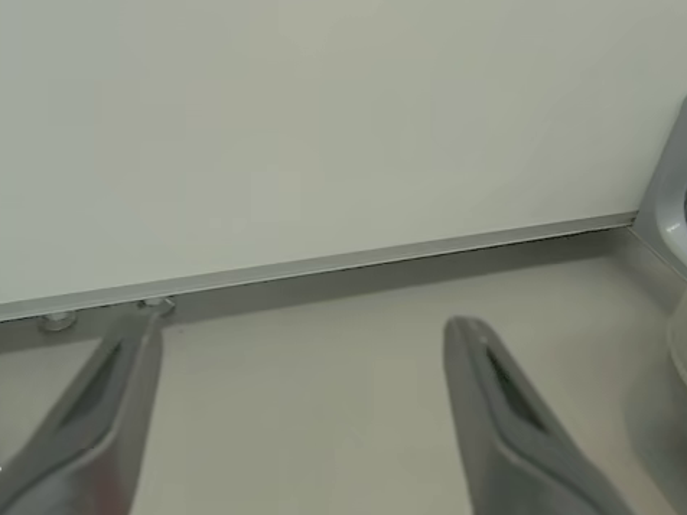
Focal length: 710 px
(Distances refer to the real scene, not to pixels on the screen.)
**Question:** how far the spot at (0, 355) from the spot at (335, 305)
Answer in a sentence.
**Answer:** I'd say 35.1 centimetres.

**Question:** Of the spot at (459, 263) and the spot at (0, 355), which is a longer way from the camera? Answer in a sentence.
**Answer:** The spot at (459, 263) is the farther one.

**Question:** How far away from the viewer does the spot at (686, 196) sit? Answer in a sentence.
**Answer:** It's roughly 84.2 centimetres from the lens.

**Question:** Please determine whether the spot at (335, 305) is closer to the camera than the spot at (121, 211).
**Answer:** nope

